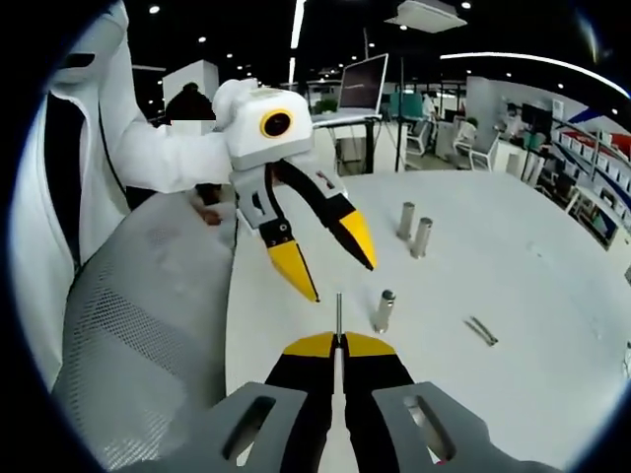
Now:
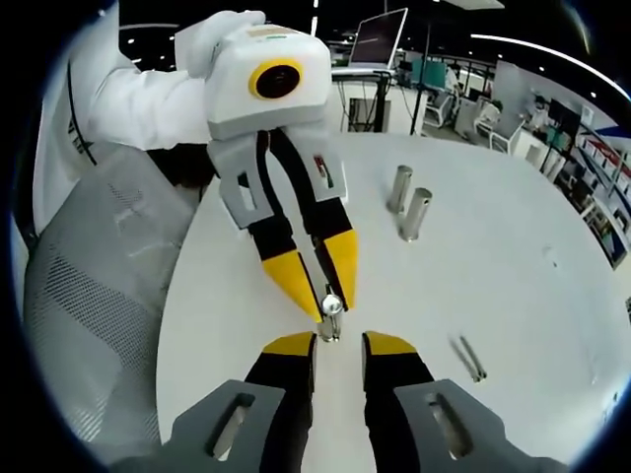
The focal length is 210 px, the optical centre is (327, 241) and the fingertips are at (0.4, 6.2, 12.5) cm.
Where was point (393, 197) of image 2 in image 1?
[402, 228]
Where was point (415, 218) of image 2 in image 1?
[421, 240]
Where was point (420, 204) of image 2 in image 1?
[424, 229]
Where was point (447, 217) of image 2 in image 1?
[447, 236]
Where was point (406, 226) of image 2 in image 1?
[415, 247]
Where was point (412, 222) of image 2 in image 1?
[419, 244]
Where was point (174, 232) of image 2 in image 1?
[217, 271]
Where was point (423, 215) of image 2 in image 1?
[427, 237]
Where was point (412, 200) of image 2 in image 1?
[418, 228]
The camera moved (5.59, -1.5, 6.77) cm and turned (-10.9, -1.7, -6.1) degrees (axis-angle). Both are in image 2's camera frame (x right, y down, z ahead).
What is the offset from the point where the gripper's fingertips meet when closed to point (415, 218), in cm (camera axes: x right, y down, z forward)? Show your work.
In image 1: (421, 240)
Lens distortion: too large to triangulate
Depth by eye ≈ 21.2 cm
Right of the camera ≈ 9.5 cm
Down from the camera ≈ -2.5 cm
From the fingertips = (right, down, depth) - fingertips = (9.5, -2.5, 21.2) - (0.4, 6.2, 12.5) = (9.1, -8.7, 8.7) cm
Is that point where the fingertips would close? no
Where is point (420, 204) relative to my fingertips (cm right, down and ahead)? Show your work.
In image 1: (424, 229)
Lens distortion: too large to triangulate
Depth by eye ≈ 19.8 cm
Right of the camera ≈ 9.5 cm
Down from the camera ≈ -3.8 cm
From the fingertips = (right, down, depth) - fingertips = (9.5, -3.8, 19.8) - (0.4, 6.2, 12.5) = (9.1, -10.0, 7.3) cm
Is that point where the fingertips would close? no
